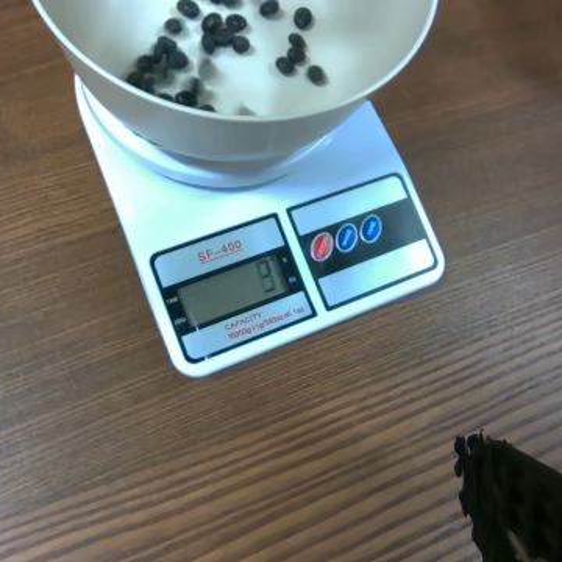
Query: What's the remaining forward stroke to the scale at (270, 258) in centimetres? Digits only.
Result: 16.1
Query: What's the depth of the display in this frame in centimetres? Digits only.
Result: 24.8
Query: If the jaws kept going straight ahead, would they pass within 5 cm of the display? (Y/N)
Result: Y.
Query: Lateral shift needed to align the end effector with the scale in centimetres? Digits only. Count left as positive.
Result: -1.6
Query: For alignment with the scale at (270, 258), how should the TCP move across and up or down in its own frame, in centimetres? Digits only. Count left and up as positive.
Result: [-1.6, -2.8]
